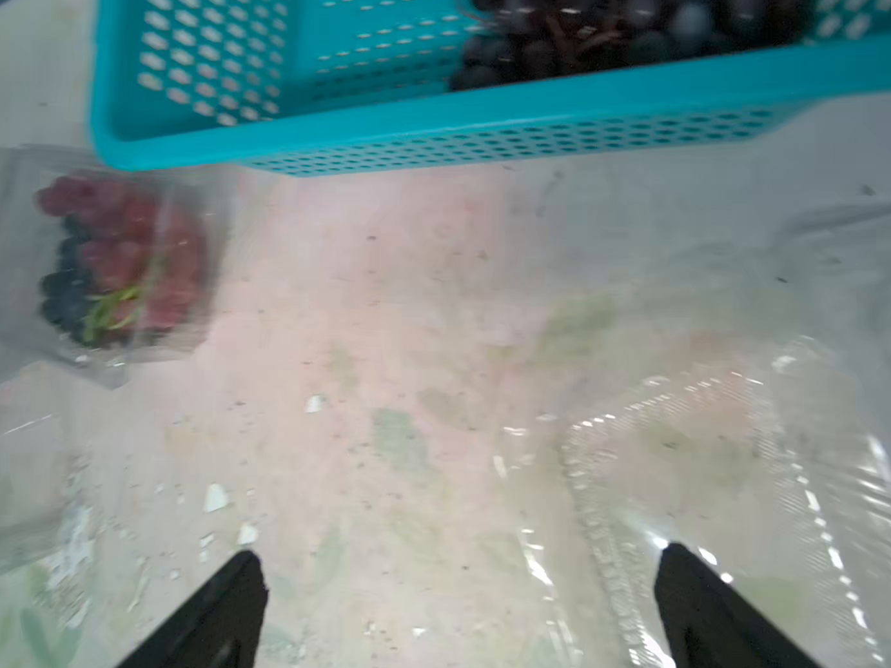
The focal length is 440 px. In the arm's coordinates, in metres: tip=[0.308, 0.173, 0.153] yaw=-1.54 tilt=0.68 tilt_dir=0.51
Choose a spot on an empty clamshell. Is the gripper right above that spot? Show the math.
Empty clamshell: pixel (763, 485)
Where the gripper would land: (542, 452)
Gap right in the image: about 0.098 m
Gap up in the image: about -0.007 m
Image right, in the arm's axes = (cos(yaw), sin(yaw)) = (cos(-1.54), sin(-1.54)) = (0.031, -1.000)
Image up, in the arm's axes = (-sin(yaw), cos(yaw)) = (1.000, 0.031)
Move = gap right * image right + gap up * image up = 0.098 * (0.031, -1.000) + (-0.007) * (1.000, 0.031) = (-0.004, -0.098) m
Goal = tip + move = (0.308, 0.173) + (-0.004, -0.098) = (0.304, 0.075) m
Distance to move = sqrt((-0.004)^2 + (-0.098)^2) = 0.098 m
Lined up (within 0.02 m)? 0.098 >= 0.02, so no
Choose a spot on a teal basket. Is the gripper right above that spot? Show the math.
Teal basket: pixel (428, 111)
Where the gripper would land: (542, 452)
Gap right in the image: about -0.025 m
Gap up in the image: about 0.129 m
Image right, in the arm's axes = (cos(yaw), sin(yaw)) = (cos(-1.54), sin(-1.54)) = (0.031, -1.000)
Image up, in the arm's axes = (-sin(yaw), cos(yaw)) = (1.000, 0.031)
Move = gap right * image right + gap up * image up = -0.025 * (0.031, -1.000) + 0.129 * (1.000, 0.031) = (0.128, 0.029) m
Goal = tip + move = (0.308, 0.173) + (0.128, 0.029) = (0.436, 0.202) m
Distance to move = sqrt(0.128^2 + 0.029^2) = 0.131 m
Lined up (within 0.02 m)? 0.131 >= 0.02, so no
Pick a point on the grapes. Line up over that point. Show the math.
Grapes: pixel (628, 4)
Where the gripper would land: (542, 452)
Gap right in the image: about 0.048 m
Gap up in the image: about 0.191 m
Image right, in the arm's axes = (cos(yaw), sin(yaw)) = (cos(-1.54), sin(-1.54)) = (0.031, -1.000)
Image up, in the arm's axes = (-sin(yaw), cos(yaw)) = (1.000, 0.031)
Move = gap right * image right + gap up * image up = 0.048 * (0.031, -1.000) + 0.191 * (1.000, 0.031) = (0.192, -0.042) m
Goal = tip + move = (0.308, 0.173) + (0.192, -0.042) = (0.500, 0.131) m
Distance to move = sqrt(0.192^2 + (-0.042)^2) = 0.197 m
Lined up already (within 0.02 m)? 0.197 >= 0.02, so no
